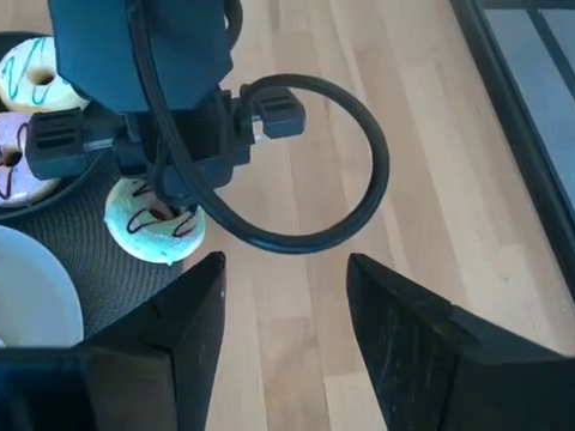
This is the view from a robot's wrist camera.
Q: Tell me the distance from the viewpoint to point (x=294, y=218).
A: 35.8 cm from the camera.
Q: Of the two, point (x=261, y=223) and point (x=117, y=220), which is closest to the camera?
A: Point (x=117, y=220), by the look of it.
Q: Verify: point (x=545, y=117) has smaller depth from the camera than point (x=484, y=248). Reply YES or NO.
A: NO
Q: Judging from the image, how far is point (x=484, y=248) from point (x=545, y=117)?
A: roughly 170.9 cm
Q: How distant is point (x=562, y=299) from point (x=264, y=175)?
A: It's about 29.3 cm.
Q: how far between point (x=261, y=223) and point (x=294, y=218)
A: Around 3.0 cm.
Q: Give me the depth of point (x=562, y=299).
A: 37.2 cm from the camera.
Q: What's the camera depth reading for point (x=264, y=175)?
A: Roughly 37.1 cm.
